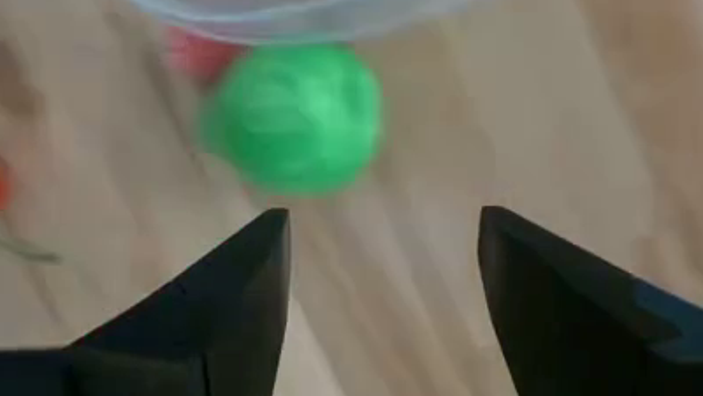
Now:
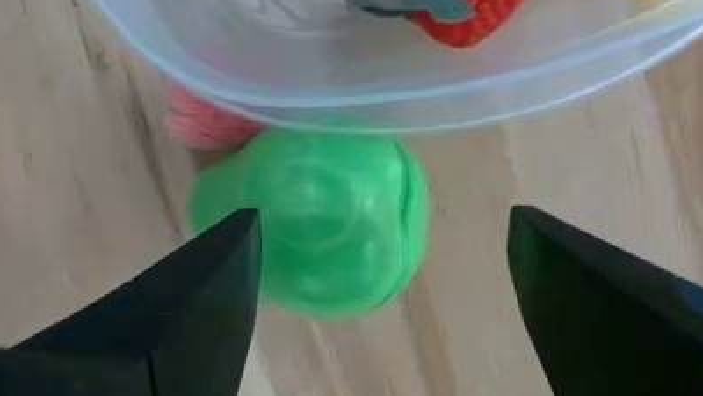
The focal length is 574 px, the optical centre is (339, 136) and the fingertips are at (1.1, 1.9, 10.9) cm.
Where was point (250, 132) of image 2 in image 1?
[228, 54]
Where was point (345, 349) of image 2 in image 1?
[332, 227]
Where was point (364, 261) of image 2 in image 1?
[334, 145]
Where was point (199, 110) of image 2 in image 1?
[185, 41]
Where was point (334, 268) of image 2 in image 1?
[310, 154]
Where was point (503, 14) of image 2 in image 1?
out of view
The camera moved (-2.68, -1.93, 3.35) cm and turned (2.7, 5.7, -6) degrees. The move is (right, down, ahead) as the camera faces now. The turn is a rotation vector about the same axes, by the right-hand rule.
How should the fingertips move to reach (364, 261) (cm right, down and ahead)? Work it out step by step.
Match in image 1: (334, 145)
Lens distortion: small
With the camera's turn undone = (334, 145) rotated by (-2.7, -5.7, 6) degrees = (274, 169)
Parallax in y = 169 - 261 = -92 px
Pixels from centre = 169 - 136 = 33 px
Depth = (focal length · move down - pixels from centre · move ahead) / parallax = (574 · (-1.93) - 33 · 3.35) / (-92) = (-1107.82 - 110.55) / (-92) = -1218.37 / (-92) = 13.2 cm
Right of the camera = (x - centre x) · depth / focal length = (364 - 339) · 13.2 / 574 = 0.6 cm
Down from the camera = (y - centre y) · depth / focal length = (261 - 136) · 13.2 / 574 = 2.9 cm
Offset = (right, down, depth) - fingertips = (0.6, 2.9, 13.2) - (1.1, 1.9, 10.9) = (-0.5, 1.0, 2.3) cm
Between the fingers? no
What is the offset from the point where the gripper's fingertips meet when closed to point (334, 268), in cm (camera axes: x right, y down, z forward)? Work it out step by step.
Match in image 1: (310, 154)
Lens distortion: small
With the camera's turn undone = (310, 154) rotated by (-2.7, -5.7, 6) degrees = (249, 175)
Parallax in y = 175 - 268 = -93 px
Pixels from centre = 175 - 136 = 39 px
Depth = (focal length · move down - pixels from centre · move ahead) / parallax = (574 · (-1.93) - 39 · 3.35) / (-93) = (-1107.82 - 130.65) / (-93) = -1238.47 / (-93) = 13.3 cm
Right of the camera = (x - centre x) · depth / focal length = (334 - 339) · 13.3 / 574 = -0.1 cm
Down from the camera = (y - centre y) · depth / focal length = (268 - 136) · 13.3 / 574 = 3.1 cm
Offset = (right, down, depth) - fingertips = (-0.1, 3.1, 13.3) - (1.1, 1.9, 10.9) = (-1.2, 1.2, 2.4) cm
Between the fingers? no
